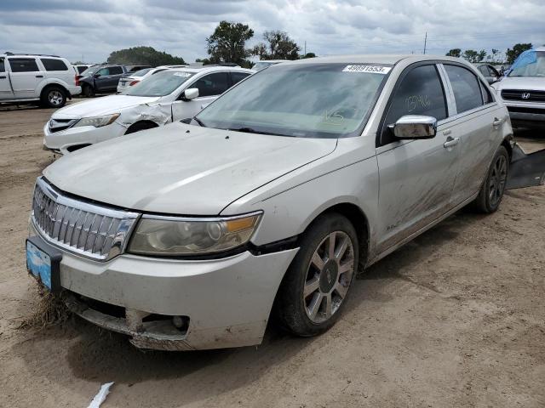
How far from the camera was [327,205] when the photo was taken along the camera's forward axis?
2734mm

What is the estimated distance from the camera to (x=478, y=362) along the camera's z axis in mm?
2719

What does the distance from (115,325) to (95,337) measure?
1.96ft

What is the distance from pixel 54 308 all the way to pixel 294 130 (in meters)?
1.89

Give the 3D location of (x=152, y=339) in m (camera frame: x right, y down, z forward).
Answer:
(-0.58, 0.66, 2.40)

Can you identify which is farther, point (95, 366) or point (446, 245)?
point (446, 245)

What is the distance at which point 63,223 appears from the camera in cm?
257

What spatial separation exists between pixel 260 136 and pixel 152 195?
107 centimetres

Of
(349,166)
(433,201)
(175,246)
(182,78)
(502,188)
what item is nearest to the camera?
(175,246)

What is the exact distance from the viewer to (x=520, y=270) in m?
3.93

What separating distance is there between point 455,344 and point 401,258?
4.31ft

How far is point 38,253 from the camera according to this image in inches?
104

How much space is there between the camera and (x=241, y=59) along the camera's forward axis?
56.7 metres

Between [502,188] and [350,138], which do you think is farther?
[502,188]

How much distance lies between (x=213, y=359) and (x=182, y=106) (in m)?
5.41

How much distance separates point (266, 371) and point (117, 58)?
80860 mm

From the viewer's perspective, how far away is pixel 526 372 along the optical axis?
8.67 ft

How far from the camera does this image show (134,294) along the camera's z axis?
7.55 feet

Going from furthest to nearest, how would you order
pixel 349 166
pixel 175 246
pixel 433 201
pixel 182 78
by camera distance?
1. pixel 182 78
2. pixel 433 201
3. pixel 349 166
4. pixel 175 246

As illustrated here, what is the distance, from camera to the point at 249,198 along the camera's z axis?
7.86 ft

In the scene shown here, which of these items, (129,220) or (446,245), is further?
(446,245)

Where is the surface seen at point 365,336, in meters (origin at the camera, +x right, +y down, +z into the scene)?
(0.56, 0.79, 2.97)

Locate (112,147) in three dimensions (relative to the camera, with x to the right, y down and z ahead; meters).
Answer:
(-1.07, -0.38, 3.31)
